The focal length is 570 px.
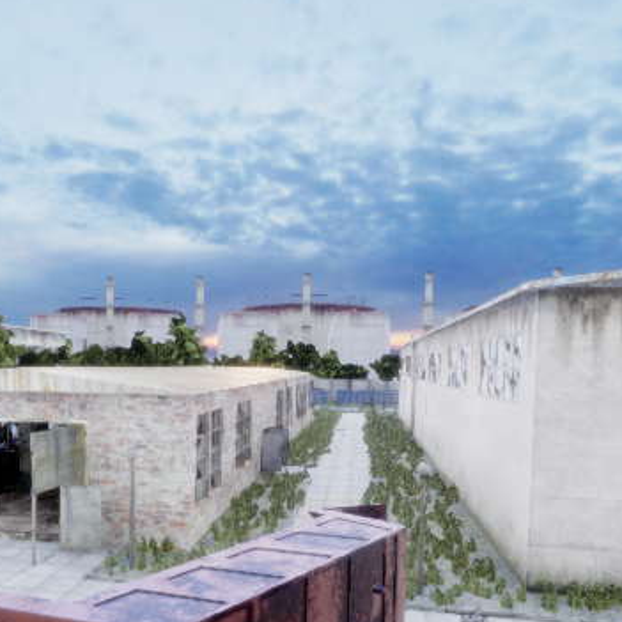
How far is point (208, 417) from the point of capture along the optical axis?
64.6 ft

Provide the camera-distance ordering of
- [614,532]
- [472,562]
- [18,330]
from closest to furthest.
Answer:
[614,532] → [472,562] → [18,330]

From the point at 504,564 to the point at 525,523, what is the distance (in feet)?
8.41

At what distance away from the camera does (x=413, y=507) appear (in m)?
23.7

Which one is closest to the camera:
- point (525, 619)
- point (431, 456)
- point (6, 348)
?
point (525, 619)

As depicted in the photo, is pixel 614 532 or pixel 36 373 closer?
pixel 614 532

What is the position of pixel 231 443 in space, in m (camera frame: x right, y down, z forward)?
(-3.40, 5.69, 23.06)

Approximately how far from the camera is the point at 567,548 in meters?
14.9

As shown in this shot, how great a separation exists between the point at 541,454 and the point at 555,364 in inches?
93.3

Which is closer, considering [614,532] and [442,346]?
[614,532]

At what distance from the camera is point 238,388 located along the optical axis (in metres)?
24.6

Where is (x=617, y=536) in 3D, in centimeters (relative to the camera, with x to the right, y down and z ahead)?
(780, 590, 1487)

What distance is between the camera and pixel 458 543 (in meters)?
18.9

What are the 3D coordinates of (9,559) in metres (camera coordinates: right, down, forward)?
(-9.09, 7.48, 15.22)

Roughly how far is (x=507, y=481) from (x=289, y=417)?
2721 cm

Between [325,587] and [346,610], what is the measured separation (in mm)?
809

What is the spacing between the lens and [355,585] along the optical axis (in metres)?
8.41

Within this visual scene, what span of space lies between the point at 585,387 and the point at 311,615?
425 inches

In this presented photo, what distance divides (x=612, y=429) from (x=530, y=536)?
3.40 m

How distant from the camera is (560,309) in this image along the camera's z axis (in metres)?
15.6

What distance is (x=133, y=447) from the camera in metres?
17.3

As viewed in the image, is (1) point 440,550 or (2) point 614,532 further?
(1) point 440,550

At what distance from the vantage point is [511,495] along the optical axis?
55.6ft
